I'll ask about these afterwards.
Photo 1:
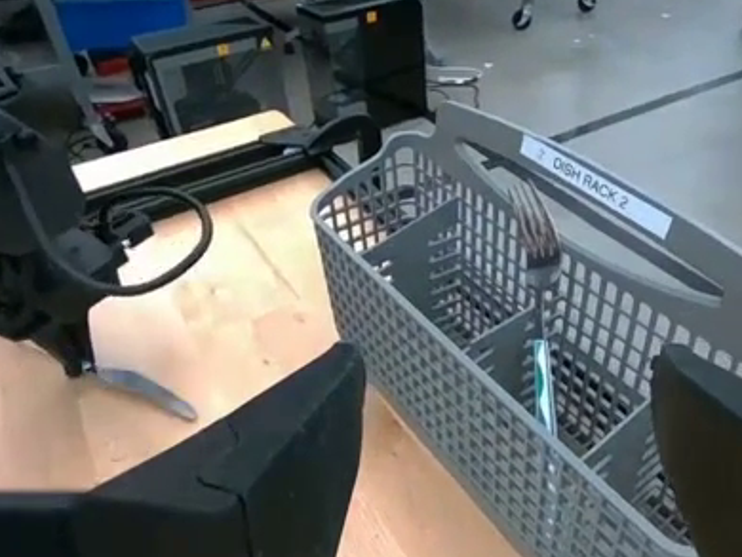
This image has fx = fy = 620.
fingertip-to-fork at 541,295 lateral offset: 4 centimeters right
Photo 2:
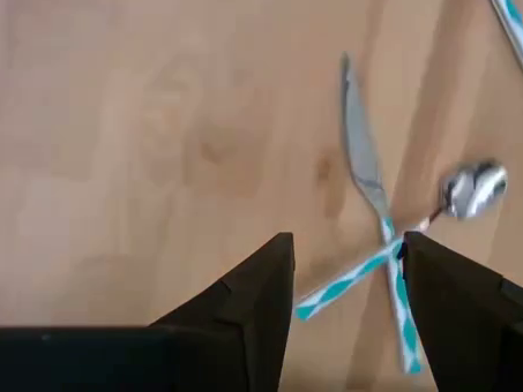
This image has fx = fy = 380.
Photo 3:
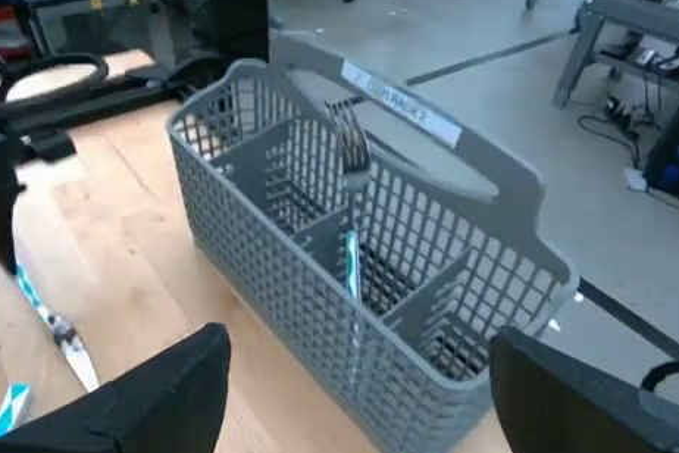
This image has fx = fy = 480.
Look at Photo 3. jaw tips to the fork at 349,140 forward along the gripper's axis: 24 centimeters
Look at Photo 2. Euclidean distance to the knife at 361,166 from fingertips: 15 centimeters
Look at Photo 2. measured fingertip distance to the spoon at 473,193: 20 centimeters
